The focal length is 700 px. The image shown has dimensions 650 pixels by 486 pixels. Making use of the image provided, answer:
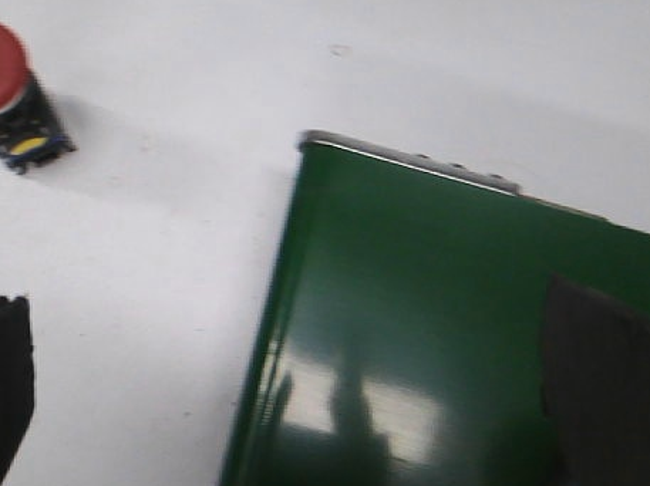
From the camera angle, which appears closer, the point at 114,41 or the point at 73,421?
the point at 73,421

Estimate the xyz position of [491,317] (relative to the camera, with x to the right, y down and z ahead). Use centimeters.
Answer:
(5.7, 2.5, 24.9)

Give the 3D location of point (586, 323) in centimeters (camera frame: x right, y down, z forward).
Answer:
(3.4, 1.0, 9.5)

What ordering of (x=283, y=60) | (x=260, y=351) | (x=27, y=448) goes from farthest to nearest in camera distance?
1. (x=283, y=60)
2. (x=27, y=448)
3. (x=260, y=351)

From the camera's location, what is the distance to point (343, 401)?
0.782 ft

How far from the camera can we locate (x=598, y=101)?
34.5cm

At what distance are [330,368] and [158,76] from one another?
170mm

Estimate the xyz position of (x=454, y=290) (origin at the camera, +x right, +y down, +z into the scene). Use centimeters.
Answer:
(4.5, 1.6, 24.9)

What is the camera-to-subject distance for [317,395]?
0.238 meters

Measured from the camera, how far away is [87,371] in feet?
0.973

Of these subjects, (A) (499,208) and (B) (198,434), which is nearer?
(A) (499,208)

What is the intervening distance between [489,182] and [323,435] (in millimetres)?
106

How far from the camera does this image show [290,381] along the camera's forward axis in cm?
23.8

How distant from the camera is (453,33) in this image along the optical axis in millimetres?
345

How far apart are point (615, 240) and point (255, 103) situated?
0.547 ft

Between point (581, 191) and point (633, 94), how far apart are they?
0.060m

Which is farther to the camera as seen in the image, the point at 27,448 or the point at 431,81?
the point at 431,81

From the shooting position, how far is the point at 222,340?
304 millimetres

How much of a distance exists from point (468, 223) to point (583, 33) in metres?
0.160

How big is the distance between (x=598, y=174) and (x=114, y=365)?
237 millimetres

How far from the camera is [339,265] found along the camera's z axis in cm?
24.7

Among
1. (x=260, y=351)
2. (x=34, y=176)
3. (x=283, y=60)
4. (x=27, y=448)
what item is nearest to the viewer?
(x=260, y=351)

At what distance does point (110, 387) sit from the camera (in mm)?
296
